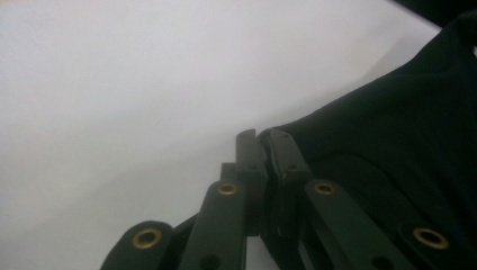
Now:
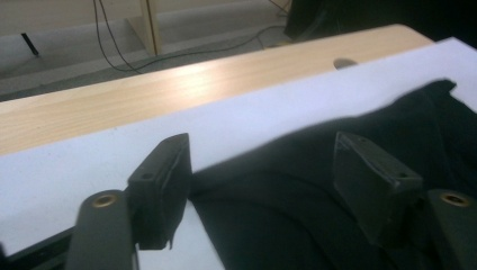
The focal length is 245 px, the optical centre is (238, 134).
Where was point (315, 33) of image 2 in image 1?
out of view
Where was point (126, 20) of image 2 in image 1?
out of view
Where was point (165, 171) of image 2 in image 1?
on the gripper
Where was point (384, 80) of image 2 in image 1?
out of view
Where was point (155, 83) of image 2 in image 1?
out of view
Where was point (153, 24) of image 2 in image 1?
out of view
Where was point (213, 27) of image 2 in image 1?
out of view
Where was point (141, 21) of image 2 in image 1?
out of view
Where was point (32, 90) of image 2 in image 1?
out of view
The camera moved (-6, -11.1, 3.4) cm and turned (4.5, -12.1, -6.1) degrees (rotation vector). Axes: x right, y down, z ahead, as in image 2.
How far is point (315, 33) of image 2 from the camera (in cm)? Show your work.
In image 1: out of view, so can't triangulate
Depth ≈ 136.6 cm
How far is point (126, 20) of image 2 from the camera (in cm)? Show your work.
In image 1: out of view, so can't triangulate
Depth ≈ 162.5 cm
